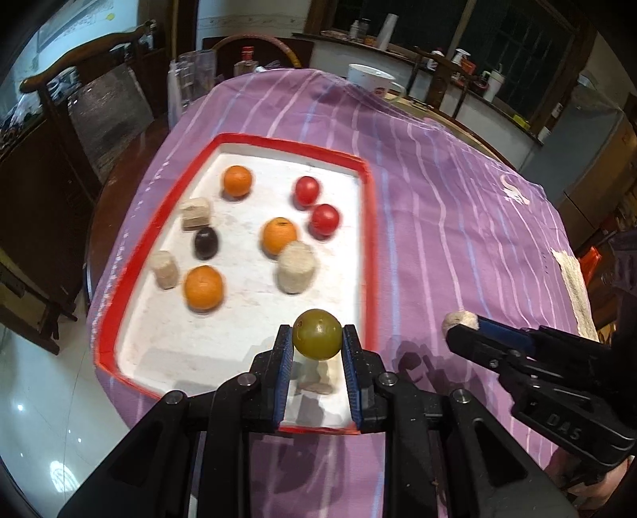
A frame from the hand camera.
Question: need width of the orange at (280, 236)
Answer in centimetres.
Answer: 3.5cm

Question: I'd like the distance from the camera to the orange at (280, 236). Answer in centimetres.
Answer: 20.3cm

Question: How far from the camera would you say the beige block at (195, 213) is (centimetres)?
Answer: 20.5cm

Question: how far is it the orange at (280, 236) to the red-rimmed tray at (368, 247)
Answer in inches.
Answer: 3.3in

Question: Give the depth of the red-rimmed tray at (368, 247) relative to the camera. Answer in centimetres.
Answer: 22.6cm

